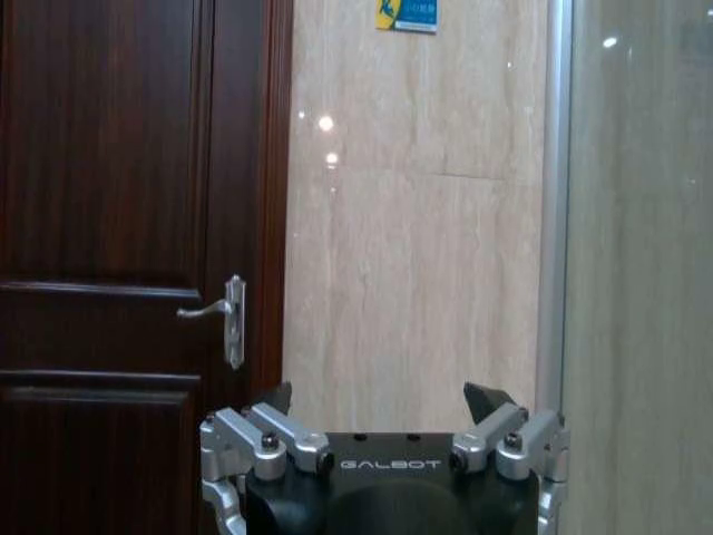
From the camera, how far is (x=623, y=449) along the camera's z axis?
2.448ft

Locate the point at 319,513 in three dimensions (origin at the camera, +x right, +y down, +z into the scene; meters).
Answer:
(-0.013, 0.057, 0.112)

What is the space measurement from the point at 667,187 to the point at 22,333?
136.1cm

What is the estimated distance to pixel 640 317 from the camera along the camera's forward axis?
0.748m

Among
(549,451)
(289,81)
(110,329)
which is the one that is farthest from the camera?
(110,329)

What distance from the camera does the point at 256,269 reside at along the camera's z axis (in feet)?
2.244

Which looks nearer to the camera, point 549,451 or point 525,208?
point 549,451

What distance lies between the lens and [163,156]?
2.571 ft

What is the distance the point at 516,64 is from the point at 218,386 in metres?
0.812

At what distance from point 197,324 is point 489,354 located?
622mm

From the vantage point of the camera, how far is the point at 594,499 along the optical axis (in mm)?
737

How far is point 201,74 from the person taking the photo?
2.595 ft

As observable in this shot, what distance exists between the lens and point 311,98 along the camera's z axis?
27.89 inches

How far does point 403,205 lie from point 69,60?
0.752 metres

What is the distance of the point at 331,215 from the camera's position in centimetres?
70.9

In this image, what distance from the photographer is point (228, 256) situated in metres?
0.791

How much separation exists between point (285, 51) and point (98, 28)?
44.1 centimetres

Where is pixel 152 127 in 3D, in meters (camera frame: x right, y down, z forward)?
(-0.456, -0.231, 0.783)

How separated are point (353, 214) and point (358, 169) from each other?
6.7cm

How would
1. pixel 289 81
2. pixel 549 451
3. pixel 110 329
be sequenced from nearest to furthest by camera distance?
1. pixel 549 451
2. pixel 289 81
3. pixel 110 329

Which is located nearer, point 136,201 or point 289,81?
point 289,81

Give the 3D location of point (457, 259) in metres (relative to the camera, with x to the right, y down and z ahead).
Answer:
(0.194, -0.016, 0.726)
